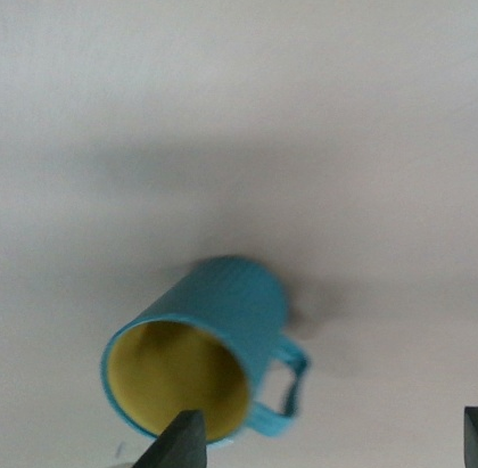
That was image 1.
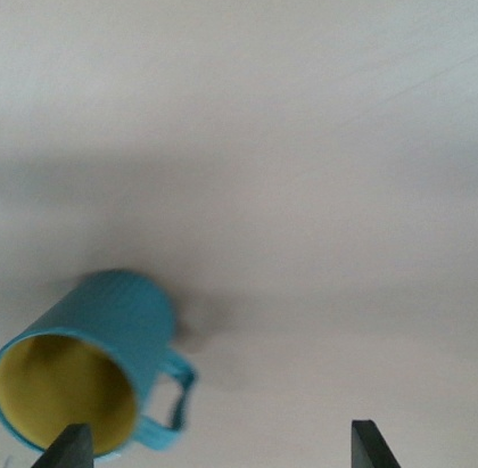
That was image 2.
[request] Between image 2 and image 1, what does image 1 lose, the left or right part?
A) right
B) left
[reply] A) right
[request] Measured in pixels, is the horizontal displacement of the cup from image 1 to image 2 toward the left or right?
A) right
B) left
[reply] B) left
